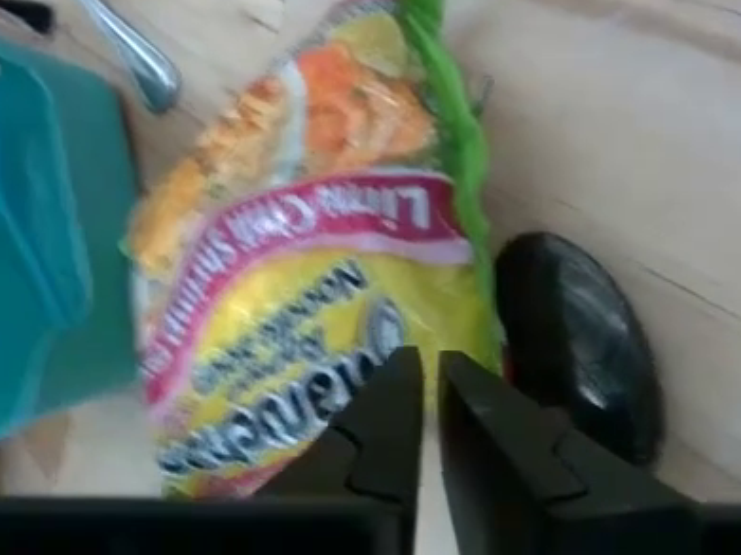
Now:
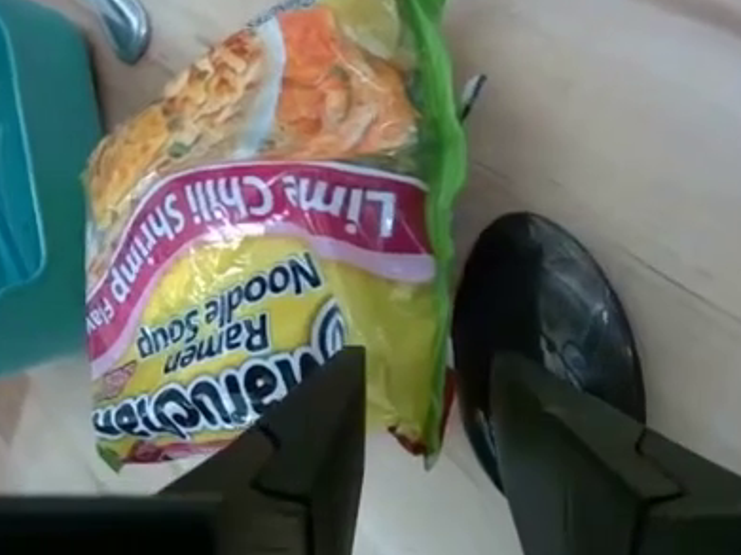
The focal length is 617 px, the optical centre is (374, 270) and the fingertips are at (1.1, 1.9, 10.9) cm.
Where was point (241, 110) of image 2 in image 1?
[271, 145]
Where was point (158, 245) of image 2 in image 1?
[211, 281]
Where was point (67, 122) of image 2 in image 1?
[106, 176]
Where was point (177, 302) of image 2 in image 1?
[231, 333]
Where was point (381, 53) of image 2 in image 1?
[393, 73]
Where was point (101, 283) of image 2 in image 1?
[155, 329]
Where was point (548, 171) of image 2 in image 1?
[558, 193]
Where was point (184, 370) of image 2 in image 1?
[247, 393]
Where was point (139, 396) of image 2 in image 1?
[204, 428]
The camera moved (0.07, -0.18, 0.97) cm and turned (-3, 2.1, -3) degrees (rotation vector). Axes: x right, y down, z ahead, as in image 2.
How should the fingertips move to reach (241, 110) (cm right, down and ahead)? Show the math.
Same point in image 1: (271, 145)
Lens distortion: small, but the shift is too small to rely on once the turn is undone
Depth ≈ 14.2 cm
Right of the camera = (x − centre x) × depth / focal length = (241 − 374) × 14.2 / 617 = -3.1 cm
Down from the camera = (y − centre y) × depth / focal length = (110 − 270) × 14.2 / 617 = -3.7 cm
From the fingertips = (right, down, depth) − fingertips = (-3.1, -3.7, 14.2) − (1.1, 1.9, 10.9) = (-4.2, -5.6, 3.3) cm
Would the fingertips close on that exact spot? no
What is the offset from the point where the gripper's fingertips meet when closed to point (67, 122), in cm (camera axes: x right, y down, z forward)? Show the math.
Same point in image 1: (106, 176)
Lens distortion: small, but the shift is too small to rely on once the turn is undone
Depth ≈ 22.4 cm
Right of the camera ≈ -11.3 cm
Down from the camera ≈ -5.4 cm
From the fingertips = (right, down, depth) − fingertips = (-11.3, -5.4, 22.4) − (1.1, 1.9, 10.9) = (-12.4, -7.3, 11.5) cm
Would the fingertips close on that exact spot? no
